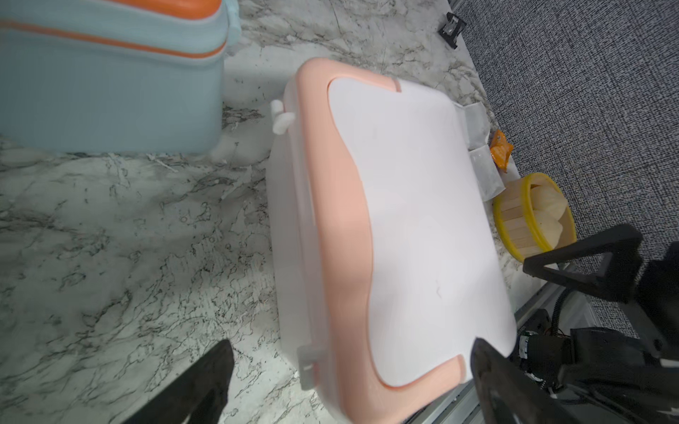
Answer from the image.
Operator: How far does point <423, 262> sit from point <323, 407>? I need it in cm.
Robot: 19.6 centimetres
Operator: depth from camera for point <423, 262>
I need it in cm.
Robot: 15.2 centimetres
Operator: Tell me the distance from the viewpoint to point <323, 407>. I need it in cm.
Robot: 24.4 centimetres
Operator: please estimate depth for point <179, 292>
I need it in cm.
Robot: 21.1 centimetres
Operator: Guess how far point <231, 210> is from the lens. I need it in cm.
Robot: 24.7 centimetres
Operator: Roughly how far is point <402, 26> from point <179, 292> in the actual scene? I need it in cm.
Robot: 56.2 centimetres
Operator: For this image, is point <535, 339> less than 56 centimetres away from the camera? Reply YES or NO.
Robot: YES
